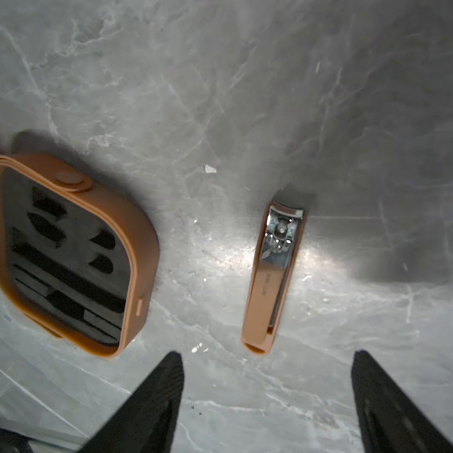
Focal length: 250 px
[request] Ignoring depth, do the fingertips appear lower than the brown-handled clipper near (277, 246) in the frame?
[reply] yes
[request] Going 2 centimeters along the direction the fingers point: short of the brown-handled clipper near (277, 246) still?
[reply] yes
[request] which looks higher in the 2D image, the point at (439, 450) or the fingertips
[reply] the fingertips
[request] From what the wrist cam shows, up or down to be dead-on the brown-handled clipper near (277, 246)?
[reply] up
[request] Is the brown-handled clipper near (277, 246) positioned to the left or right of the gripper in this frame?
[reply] right
